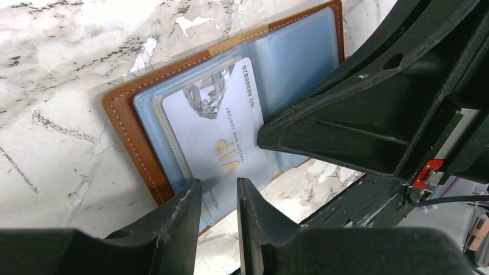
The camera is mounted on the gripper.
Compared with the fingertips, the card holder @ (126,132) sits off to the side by 4cm to the left.
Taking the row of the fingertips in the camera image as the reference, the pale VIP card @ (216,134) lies above it.
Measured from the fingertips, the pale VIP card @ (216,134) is 3cm away.
